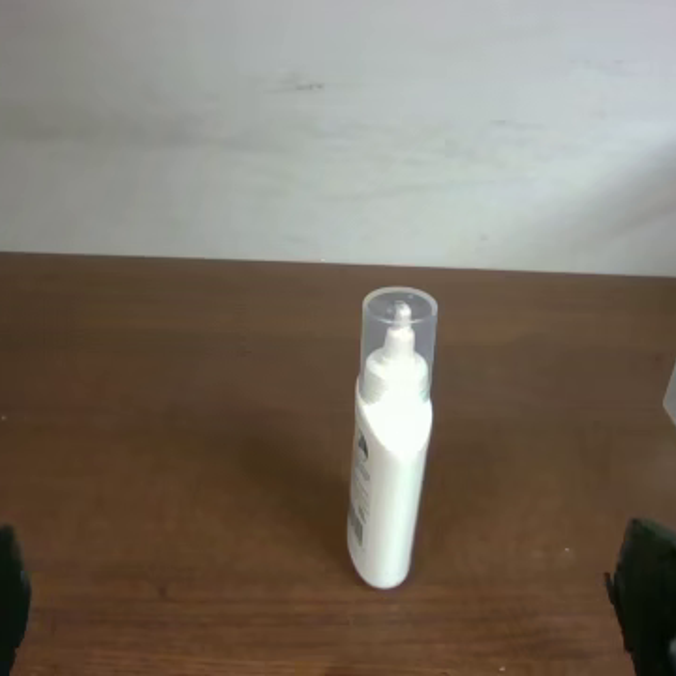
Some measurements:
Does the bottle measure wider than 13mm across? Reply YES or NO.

YES

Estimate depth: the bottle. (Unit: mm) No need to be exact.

245mm

